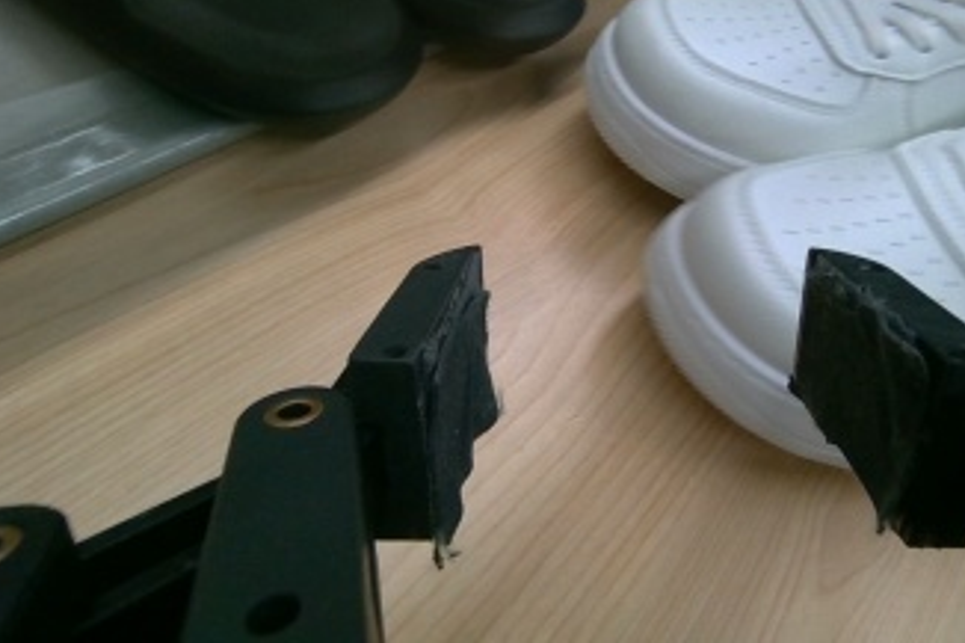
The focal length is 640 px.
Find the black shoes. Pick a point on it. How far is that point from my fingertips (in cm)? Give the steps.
Where the fingertips would meet: pixel (638, 324), depth ≈ 11.2 cm
Black shoes: pixel (321, 7), depth ≈ 22.1 cm
Ahead = object depth - fingertip depth = 22.1 - 11.2 = 10.9 cm
Right of the fingertips ≈ -10.0 cm
Down from the fingertips ≈ -10.3 cm
Distance = sqrt(ahead^2 + right^2 + down^2) = sqrt(10.9^2 + (-10.0)^2 + (-10.3)^2) = 18.0 cm
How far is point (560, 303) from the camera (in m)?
0.230
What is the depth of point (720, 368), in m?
0.187
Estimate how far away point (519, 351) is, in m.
0.215
